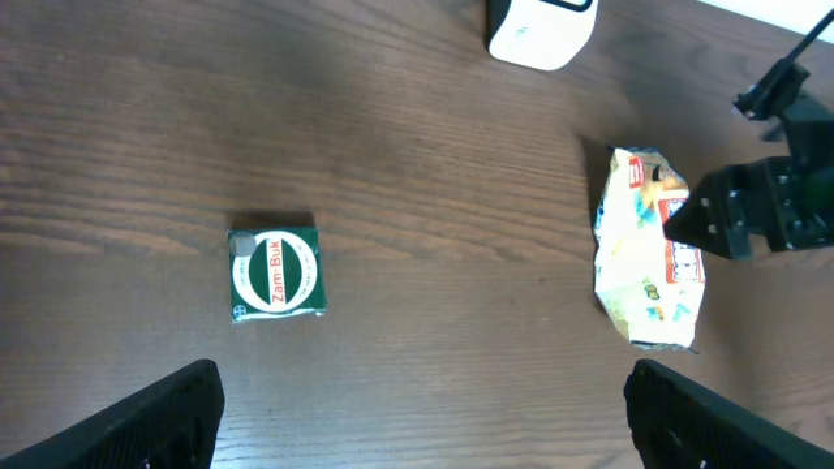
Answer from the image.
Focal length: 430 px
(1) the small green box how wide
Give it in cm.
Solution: Around 6.0 cm
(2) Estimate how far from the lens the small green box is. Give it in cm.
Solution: Around 29.3 cm
